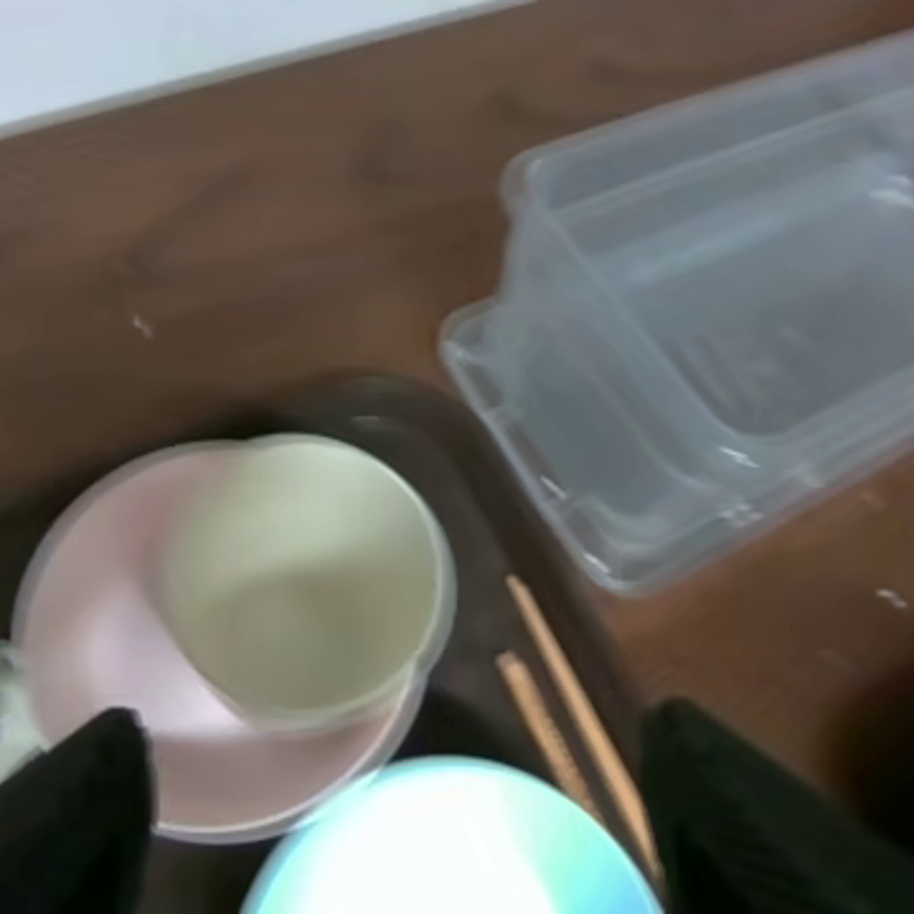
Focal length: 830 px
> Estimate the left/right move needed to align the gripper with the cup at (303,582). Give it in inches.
Left: 0.9 inches.
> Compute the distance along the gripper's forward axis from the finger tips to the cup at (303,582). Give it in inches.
4.8 inches.
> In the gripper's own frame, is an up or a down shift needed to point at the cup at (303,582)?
Down.
